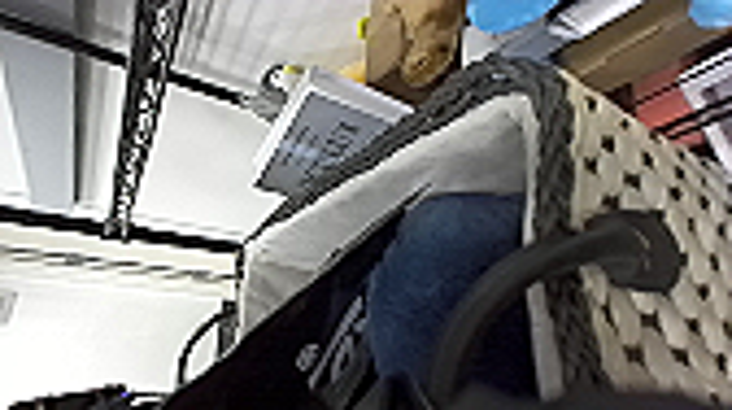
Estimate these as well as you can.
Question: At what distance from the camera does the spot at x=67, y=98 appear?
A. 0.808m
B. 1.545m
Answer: A.

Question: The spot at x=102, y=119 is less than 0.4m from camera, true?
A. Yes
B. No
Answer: B.

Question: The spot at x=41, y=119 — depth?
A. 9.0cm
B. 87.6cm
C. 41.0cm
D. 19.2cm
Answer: B.

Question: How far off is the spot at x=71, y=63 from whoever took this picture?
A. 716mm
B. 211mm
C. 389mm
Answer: A.

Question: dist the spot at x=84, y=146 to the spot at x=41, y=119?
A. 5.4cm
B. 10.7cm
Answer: B.

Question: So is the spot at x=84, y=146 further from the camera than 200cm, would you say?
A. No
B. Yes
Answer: A.

